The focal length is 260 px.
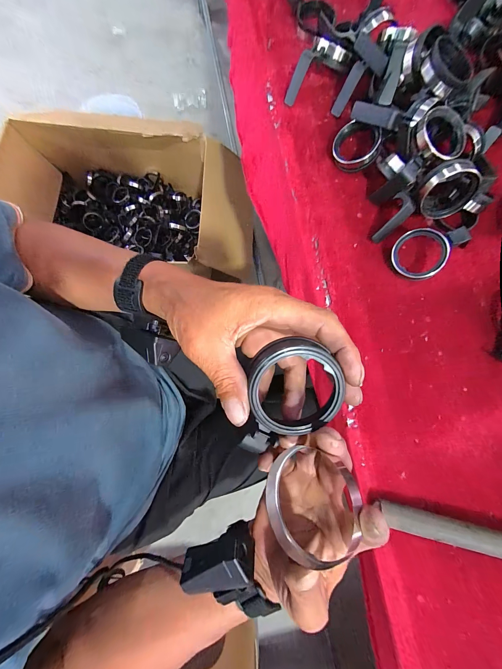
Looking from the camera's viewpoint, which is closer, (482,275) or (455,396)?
(455,396)

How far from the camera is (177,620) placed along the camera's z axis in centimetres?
25.2

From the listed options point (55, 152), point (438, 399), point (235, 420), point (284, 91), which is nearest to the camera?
point (235, 420)

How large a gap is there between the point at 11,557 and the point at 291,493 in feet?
0.674

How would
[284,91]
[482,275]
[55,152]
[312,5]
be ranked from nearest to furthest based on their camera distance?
[482,275]
[284,91]
[312,5]
[55,152]

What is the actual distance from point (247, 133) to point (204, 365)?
542 mm

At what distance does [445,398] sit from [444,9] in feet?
2.798

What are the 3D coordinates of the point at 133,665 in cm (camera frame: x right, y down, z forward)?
(-10.9, 30.9, 24.5)

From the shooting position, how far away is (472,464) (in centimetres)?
36.7

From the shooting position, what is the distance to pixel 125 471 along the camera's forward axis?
308 millimetres

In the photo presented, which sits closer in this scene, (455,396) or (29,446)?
(29,446)

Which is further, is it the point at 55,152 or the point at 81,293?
the point at 55,152

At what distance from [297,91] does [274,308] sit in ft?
1.668

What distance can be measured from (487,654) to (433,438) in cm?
25.4

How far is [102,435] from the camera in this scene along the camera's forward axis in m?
0.262

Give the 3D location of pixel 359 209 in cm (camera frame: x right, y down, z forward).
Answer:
(18.1, -20.7, 43.7)

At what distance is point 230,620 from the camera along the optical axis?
0.821 feet

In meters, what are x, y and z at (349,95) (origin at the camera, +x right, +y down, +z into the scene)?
(0.171, -0.417, 0.458)

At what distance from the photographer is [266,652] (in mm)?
1026

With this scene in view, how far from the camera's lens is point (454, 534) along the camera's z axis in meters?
0.319

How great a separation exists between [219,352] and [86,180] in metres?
1.319

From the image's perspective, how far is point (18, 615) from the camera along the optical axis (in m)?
0.170

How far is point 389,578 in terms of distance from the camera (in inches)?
13.32
